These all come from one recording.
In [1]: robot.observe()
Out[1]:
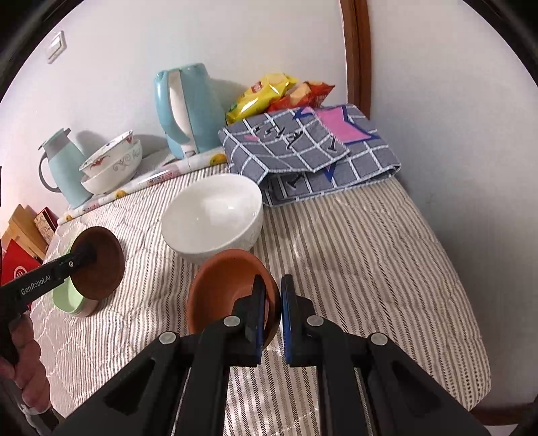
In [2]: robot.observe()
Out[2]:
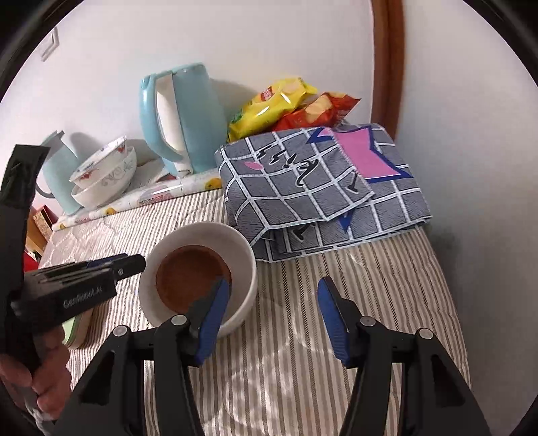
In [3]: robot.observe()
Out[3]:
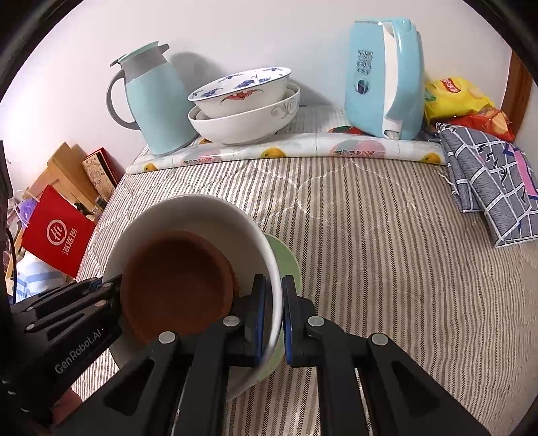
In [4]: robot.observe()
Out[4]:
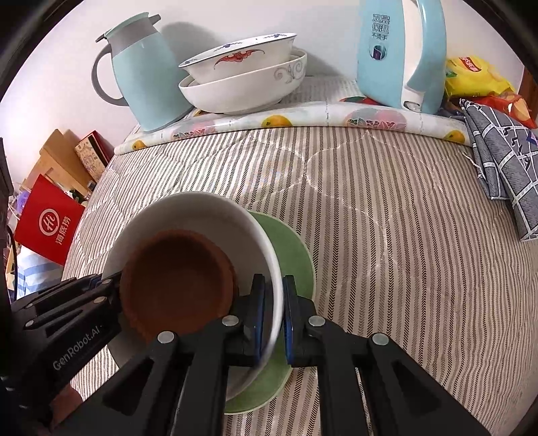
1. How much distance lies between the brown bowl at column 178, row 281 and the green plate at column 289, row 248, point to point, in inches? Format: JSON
{"answer_in": 2.9}
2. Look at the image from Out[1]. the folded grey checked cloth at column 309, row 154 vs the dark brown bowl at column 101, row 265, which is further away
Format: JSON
{"answer": "folded grey checked cloth"}
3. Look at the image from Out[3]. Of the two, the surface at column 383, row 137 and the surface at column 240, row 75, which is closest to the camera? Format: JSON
{"answer": "surface at column 383, row 137"}
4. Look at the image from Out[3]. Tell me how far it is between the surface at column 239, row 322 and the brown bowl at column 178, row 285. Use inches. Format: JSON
{"answer_in": 2.4}
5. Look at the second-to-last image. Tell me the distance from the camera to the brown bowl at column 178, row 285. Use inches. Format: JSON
{"answer_in": 4.6}
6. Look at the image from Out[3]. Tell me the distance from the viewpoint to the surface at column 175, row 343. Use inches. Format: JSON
{"answer_in": 2.5}
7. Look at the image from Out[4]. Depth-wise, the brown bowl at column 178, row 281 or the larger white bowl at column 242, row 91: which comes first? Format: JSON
{"answer": "brown bowl"}
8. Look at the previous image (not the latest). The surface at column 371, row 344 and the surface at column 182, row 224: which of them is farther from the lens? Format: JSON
{"answer": "surface at column 182, row 224"}
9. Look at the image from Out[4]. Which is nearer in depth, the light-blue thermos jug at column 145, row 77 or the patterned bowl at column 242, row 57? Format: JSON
{"answer": "patterned bowl"}
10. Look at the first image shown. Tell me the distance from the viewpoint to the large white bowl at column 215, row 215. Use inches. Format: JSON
{"answer_in": 10.5}
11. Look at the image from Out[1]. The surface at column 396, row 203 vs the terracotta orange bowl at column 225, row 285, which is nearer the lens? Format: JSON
{"answer": "terracotta orange bowl at column 225, row 285"}
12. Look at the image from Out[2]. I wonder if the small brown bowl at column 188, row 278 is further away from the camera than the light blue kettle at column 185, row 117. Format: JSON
{"answer": false}
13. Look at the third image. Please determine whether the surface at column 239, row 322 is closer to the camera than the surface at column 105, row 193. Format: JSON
{"answer": true}
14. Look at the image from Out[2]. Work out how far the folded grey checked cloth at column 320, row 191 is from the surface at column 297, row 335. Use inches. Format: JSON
{"answer_in": 6.7}
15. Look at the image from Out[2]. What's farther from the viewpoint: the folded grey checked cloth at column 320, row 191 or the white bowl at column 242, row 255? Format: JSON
{"answer": "folded grey checked cloth"}
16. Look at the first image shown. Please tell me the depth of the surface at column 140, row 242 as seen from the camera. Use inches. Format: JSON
{"answer_in": 11.2}
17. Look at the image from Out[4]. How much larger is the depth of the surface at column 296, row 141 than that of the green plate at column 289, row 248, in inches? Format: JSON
{"answer_in": 3.9}
